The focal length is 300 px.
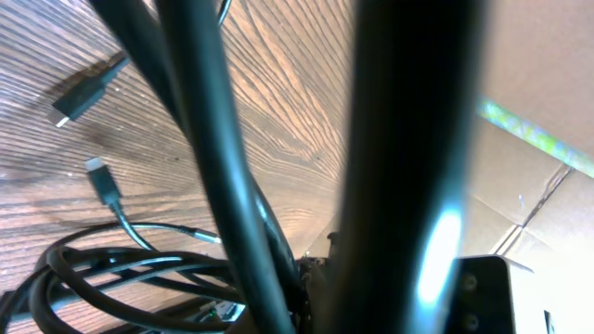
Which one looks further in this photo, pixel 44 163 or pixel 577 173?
pixel 577 173

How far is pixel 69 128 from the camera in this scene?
0.174 meters

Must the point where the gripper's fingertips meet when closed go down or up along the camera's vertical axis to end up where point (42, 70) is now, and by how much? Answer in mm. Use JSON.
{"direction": "up", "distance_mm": 81}

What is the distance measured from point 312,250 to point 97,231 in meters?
0.833

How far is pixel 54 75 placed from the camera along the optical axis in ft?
0.498

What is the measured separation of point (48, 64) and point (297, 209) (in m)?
0.509

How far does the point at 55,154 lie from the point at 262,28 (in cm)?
16.6

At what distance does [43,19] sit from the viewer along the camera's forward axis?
0.443 ft

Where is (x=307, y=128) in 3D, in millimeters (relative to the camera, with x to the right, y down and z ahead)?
(13, -54, 416)

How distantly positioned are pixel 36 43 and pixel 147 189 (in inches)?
5.49

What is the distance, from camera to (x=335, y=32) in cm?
32.0

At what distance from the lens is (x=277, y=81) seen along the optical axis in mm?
297

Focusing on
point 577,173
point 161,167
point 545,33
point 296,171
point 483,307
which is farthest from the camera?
point 577,173

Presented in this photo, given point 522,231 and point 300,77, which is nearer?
point 300,77

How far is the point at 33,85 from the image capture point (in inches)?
5.83

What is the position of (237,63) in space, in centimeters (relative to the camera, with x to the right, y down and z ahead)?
(-4.9, -8.3, 24.2)

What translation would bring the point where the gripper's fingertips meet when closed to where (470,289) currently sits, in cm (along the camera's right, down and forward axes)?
(8.8, 2.8, 5.6)

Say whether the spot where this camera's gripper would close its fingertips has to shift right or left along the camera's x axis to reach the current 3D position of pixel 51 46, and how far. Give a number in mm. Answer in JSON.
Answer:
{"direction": "left", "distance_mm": 117}

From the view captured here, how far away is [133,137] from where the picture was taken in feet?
0.695

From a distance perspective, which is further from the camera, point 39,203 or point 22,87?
point 39,203

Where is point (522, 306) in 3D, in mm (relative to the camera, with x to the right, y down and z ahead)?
(103, 64, 136)

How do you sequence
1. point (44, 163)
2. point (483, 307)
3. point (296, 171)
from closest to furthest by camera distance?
1. point (483, 307)
2. point (44, 163)
3. point (296, 171)

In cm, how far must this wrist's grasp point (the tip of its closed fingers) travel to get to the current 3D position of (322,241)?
94.0

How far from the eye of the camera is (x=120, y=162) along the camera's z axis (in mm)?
216

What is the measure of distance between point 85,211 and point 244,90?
156mm

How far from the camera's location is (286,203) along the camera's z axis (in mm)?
550

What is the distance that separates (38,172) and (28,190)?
0.014 m
